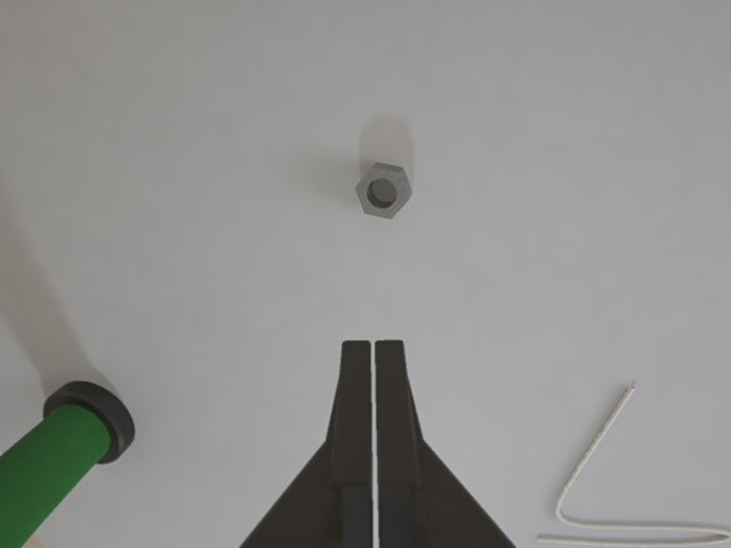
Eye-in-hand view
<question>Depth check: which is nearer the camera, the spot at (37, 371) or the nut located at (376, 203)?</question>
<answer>That's the nut located at (376, 203).</answer>
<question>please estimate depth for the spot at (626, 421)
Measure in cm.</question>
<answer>Somewhere near 36.9 cm.</answer>
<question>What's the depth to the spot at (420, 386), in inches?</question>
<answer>I'd say 15.6 in.</answer>
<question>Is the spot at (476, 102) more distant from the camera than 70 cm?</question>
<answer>no</answer>
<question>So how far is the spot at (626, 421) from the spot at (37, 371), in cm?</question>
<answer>Close to 53.7 cm.</answer>
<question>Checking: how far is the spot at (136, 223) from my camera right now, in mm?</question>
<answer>Estimated at 395 mm.</answer>
